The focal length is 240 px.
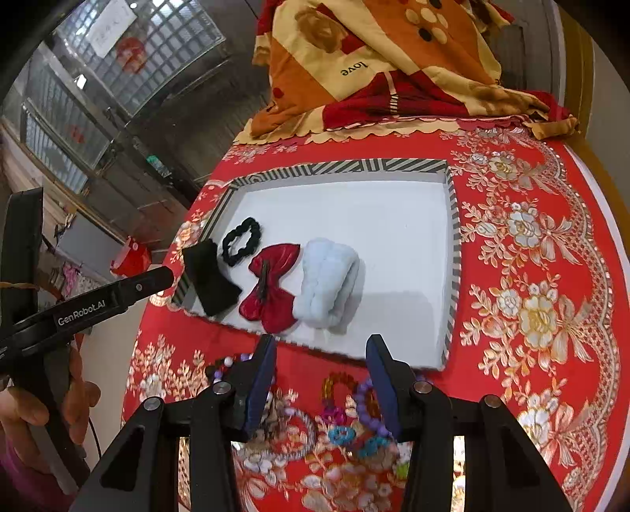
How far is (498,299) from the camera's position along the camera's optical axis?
18.3 centimetres

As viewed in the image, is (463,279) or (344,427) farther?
(463,279)

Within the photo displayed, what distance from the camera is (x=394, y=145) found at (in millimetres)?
325

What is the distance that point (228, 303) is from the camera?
0.281m

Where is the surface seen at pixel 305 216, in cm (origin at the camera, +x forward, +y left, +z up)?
(31.1, 1.6, 8.3)

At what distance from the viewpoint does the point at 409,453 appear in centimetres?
14.8

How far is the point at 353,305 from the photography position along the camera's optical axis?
234mm

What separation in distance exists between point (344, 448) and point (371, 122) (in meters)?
0.479

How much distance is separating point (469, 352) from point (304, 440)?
17.1cm

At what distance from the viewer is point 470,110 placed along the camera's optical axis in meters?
0.284

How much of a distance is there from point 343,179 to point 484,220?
190mm

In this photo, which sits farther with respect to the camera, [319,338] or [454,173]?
[454,173]

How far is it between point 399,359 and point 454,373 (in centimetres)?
5.2

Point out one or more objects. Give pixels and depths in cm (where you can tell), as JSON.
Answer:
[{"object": "purple bead bracelet", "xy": [360, 398]}, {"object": "red tablecloth", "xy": [523, 244], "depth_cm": 19.0}]

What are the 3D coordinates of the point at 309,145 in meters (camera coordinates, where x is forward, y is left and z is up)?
(0.401, 0.015, 0.249)

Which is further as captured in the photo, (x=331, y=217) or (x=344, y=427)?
(x=331, y=217)

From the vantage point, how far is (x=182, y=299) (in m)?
0.304

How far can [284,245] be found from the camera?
0.285m
